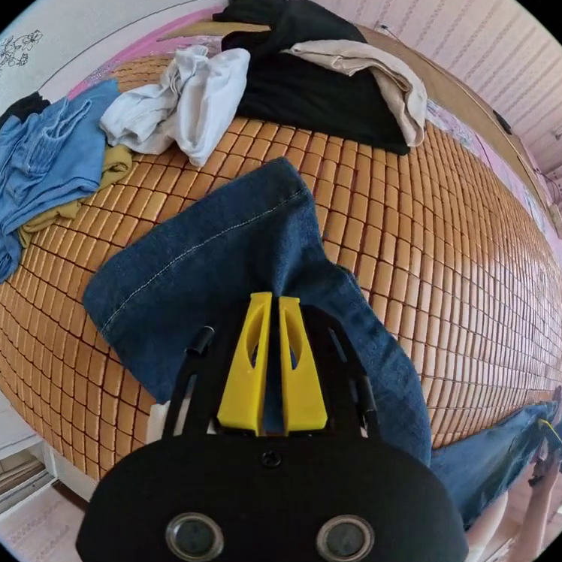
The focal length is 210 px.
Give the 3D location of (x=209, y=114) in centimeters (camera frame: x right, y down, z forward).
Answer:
(-7.7, -18.3, 18.4)

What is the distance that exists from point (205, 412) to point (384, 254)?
0.240 m

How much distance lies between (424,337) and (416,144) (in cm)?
29.1

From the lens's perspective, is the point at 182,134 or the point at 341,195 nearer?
the point at 182,134

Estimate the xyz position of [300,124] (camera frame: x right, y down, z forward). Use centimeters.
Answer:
(2.8, -22.1, 25.3)

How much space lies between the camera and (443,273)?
9.75 inches

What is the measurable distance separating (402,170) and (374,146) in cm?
5.6

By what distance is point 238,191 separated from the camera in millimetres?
215

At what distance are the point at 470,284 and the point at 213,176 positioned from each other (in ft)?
1.308

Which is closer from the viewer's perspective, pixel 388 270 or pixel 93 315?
pixel 93 315

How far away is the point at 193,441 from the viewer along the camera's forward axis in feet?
0.150

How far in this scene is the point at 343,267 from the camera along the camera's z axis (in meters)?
0.210

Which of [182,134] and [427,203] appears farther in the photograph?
[427,203]

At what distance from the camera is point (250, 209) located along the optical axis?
0.689ft

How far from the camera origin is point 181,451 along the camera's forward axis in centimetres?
4.3

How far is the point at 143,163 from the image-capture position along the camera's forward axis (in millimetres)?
219

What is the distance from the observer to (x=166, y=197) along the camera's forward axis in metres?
0.215

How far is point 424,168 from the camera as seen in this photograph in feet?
0.940

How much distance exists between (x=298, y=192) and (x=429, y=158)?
0.300m

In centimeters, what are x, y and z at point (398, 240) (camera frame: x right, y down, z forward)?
(14.7, -5.2, 24.1)

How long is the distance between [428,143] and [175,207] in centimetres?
46.9
